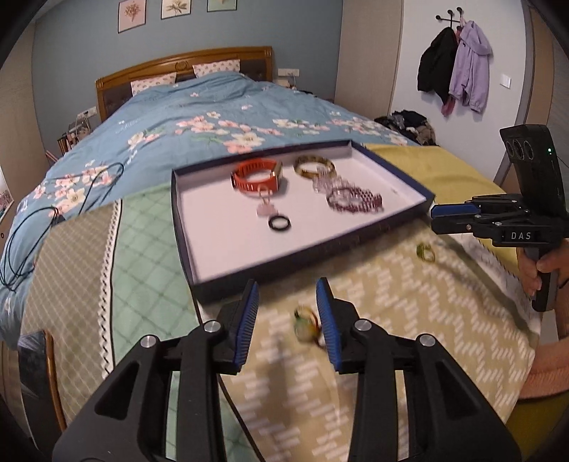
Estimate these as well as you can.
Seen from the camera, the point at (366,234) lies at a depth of 200 millimeters.
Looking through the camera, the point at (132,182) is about 389 millimeters away.
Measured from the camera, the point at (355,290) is 175 millimeters away.
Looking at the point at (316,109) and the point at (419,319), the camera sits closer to the point at (419,319).
